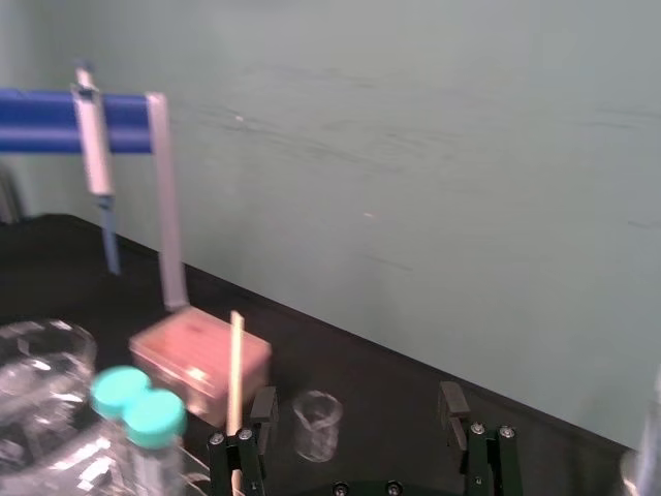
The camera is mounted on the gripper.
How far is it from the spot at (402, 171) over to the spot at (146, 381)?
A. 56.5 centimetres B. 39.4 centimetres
A
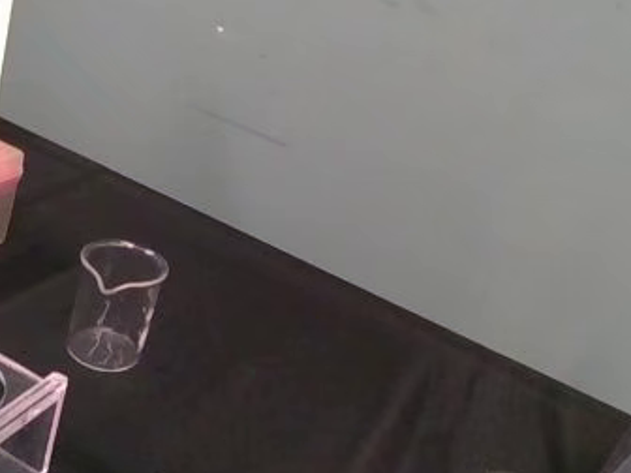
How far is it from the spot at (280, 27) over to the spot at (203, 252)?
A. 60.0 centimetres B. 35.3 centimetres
B
